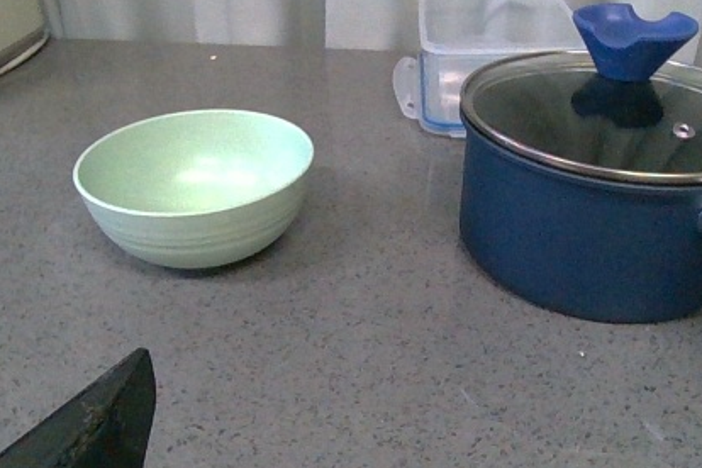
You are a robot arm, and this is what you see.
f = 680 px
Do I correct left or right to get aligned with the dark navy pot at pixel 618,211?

The answer is right.

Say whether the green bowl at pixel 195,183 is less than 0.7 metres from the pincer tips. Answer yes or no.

yes

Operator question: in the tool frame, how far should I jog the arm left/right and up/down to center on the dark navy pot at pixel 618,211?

It's 0.108 metres to the right and 0.082 metres down.

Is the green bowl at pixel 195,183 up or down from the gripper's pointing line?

For pointing at the green bowl at pixel 195,183, the required vertical shift in the gripper's frame is down.

